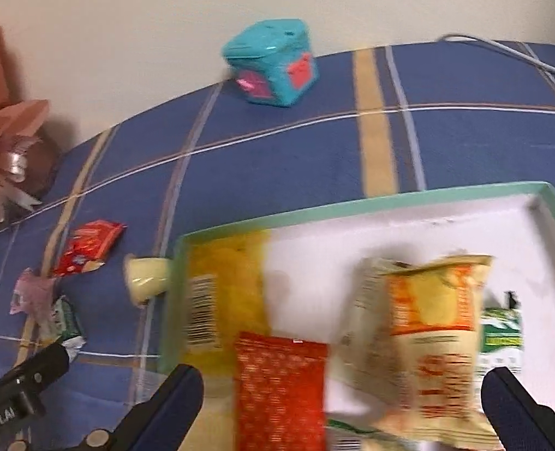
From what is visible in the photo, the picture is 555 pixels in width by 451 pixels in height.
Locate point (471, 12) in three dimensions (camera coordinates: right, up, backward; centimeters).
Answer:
(23.4, 29.8, -32.6)

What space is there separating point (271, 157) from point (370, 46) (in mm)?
233

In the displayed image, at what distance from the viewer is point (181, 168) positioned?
0.366m

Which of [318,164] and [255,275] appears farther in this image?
[318,164]

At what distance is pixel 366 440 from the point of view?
5.90 inches

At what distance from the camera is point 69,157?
55.2 cm

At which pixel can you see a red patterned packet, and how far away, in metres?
(278, 430), 0.163 metres

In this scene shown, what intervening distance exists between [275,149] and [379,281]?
182 millimetres

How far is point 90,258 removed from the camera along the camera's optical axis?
1.008ft

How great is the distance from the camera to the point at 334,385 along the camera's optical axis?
191mm

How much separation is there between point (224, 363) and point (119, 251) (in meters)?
0.205

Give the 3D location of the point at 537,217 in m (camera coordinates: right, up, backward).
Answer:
(0.194, 0.013, -0.199)

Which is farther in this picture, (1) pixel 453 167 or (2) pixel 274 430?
(1) pixel 453 167

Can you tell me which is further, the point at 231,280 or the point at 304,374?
the point at 231,280

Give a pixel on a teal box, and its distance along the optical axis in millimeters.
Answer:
(274, 62), 322 millimeters

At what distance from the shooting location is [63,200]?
46.3 cm

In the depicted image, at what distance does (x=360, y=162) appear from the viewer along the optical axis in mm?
281

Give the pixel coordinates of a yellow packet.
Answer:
(224, 299)

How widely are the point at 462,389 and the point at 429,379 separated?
1.6cm

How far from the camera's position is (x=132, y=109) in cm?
50.8

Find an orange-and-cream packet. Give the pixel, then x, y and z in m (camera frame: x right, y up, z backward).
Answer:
(436, 321), at (0.071, -0.043, -0.135)
